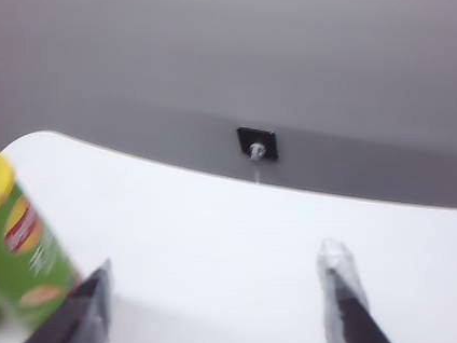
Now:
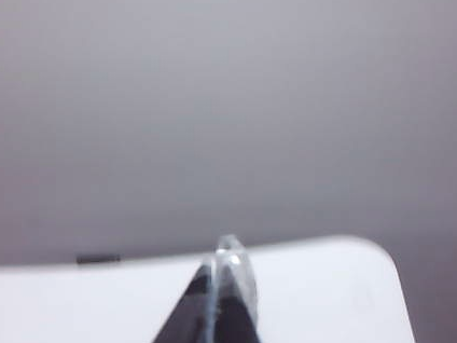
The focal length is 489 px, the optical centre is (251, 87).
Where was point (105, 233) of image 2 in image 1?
[268, 113]
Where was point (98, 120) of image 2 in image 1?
[277, 15]
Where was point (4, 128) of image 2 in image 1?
[187, 10]
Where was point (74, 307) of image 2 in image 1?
[285, 232]
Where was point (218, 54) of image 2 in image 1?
out of view
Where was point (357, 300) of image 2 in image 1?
out of view
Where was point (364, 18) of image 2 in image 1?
out of view
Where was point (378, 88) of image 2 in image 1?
out of view
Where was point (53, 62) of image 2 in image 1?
out of view
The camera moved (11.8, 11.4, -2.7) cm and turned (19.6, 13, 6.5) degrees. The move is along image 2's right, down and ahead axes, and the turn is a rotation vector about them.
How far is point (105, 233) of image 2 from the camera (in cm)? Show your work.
In image 1: (268, 113)
Lens distortion: small
With the camera's turn undone = (268, 113) rotated by (-19.6, -13, -6.5) degrees = (165, 298)
Disparity in y = 298 - 233 = 65 px
Pixels from centre = 298 - 87 = 211 px
Depth = (focal length · move down - pixels from centre · move ahead) / disparity = (489 · 11.4 - 211 · (-2.7)) / 65 = (5574.6 - (-569.7)) / 65 = 6144.3 / 65 = 94.5 cm
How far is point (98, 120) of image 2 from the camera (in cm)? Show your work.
In image 1: (277, 15)
Lens distortion: small
With the camera's turn undone = (277, 15) rotated by (-19.6, -13, -6.5) degrees = (165, 189)
Disparity in y = 189 - 120 = 69 px
Pixels from centre = 189 - 87 = 102 px
Depth = (focal length · move down - pixels from centre · move ahead) / disparity = (489 · 11.4 - 102 · (-2.7)) / 69 = (5574.6 - (-275.4)) / 69 = 5850 / 69 = 84.8 cm
